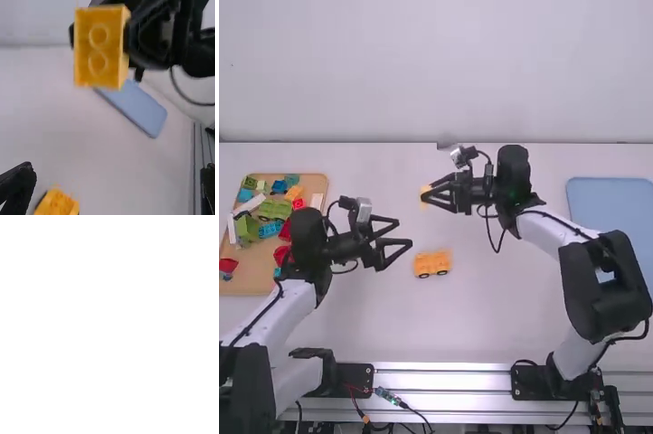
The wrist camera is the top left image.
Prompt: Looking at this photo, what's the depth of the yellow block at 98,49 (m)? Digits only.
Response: 0.111

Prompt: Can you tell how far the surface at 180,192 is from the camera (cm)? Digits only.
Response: 45.5

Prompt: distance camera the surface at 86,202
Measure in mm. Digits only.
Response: 309

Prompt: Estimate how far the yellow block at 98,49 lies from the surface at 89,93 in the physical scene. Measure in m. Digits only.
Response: 0.470

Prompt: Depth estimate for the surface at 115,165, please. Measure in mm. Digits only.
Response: 406

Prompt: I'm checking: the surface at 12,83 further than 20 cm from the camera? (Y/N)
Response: Y

